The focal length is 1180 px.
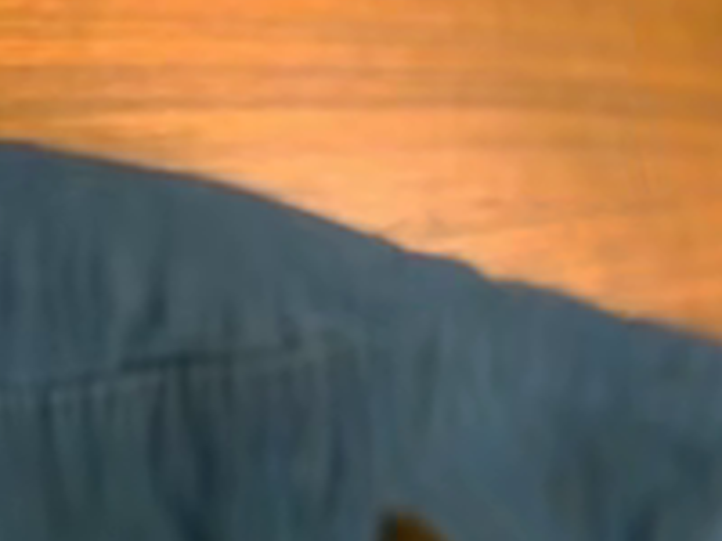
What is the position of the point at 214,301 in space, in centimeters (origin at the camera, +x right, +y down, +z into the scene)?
(-3.9, 0.8, 30.4)

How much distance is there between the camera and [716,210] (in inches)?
17.94

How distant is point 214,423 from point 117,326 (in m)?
0.037

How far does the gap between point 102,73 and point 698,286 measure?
9.70 inches

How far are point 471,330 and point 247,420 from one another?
0.088 m

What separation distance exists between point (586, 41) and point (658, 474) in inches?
5.82

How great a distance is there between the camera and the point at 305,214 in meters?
0.327

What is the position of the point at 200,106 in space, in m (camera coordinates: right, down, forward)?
(-0.043, -0.044, 0.308)

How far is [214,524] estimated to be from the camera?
29.9 centimetres

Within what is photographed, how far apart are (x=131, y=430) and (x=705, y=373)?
0.234m

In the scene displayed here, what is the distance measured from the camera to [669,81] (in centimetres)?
44.5

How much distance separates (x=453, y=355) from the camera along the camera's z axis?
0.362 metres

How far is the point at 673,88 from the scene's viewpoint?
0.446 meters

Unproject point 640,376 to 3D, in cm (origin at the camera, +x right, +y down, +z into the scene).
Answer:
(9.1, 3.4, 41.8)

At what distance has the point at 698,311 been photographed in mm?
443

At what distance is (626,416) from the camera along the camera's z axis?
1.354 feet

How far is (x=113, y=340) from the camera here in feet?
0.929

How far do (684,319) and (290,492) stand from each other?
184mm
